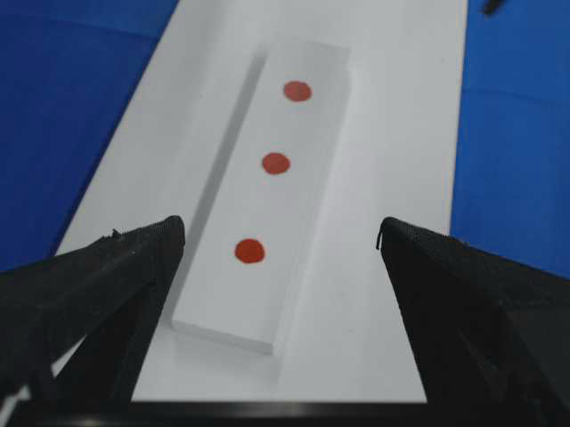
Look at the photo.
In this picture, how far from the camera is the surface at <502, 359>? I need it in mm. About 93 millimetres.
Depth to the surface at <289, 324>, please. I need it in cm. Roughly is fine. The surface at <289, 324> sits about 32 centimetres away.
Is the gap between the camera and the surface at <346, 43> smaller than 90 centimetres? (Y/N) Y
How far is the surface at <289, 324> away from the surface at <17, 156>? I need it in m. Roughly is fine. 0.22 metres or so.
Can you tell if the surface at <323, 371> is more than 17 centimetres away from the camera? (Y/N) Y
